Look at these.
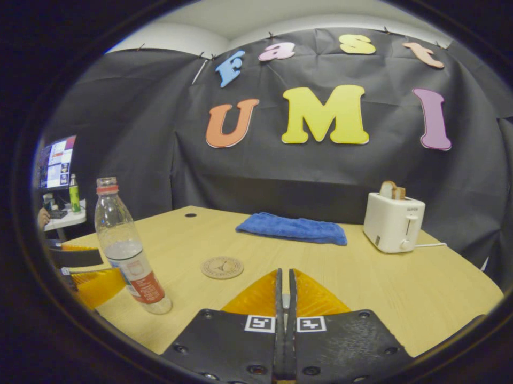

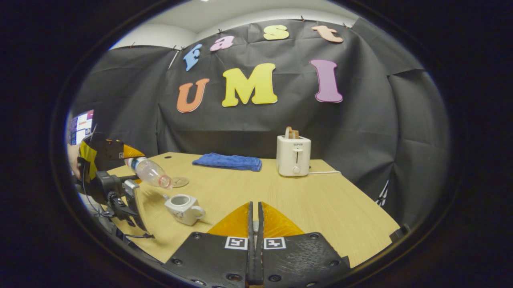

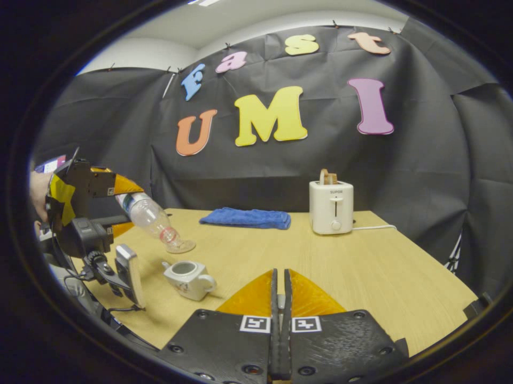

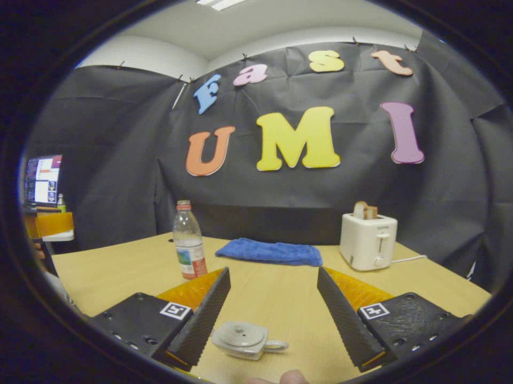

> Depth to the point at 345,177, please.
around 22.5 inches
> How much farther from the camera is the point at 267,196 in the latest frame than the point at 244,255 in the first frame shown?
12.0 inches
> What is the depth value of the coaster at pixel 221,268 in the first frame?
around 13.0 inches
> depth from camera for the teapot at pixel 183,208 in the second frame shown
around 7.2 inches
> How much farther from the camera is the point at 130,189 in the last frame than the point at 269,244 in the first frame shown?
15.0 inches
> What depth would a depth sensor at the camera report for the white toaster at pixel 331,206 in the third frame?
around 17.3 inches
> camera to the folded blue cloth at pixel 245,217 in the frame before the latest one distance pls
around 26.4 inches
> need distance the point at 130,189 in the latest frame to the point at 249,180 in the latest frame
around 30.0 inches
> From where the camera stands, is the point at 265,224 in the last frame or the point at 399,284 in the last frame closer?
the point at 399,284 in the last frame
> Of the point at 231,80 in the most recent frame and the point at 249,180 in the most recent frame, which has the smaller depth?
the point at 249,180 in the most recent frame
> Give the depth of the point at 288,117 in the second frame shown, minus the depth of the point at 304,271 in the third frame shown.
14.1 inches
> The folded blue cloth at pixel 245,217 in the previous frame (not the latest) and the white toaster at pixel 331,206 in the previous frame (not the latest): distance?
around 13.7 inches
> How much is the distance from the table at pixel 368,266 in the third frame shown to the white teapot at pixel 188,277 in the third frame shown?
around 13.0 inches
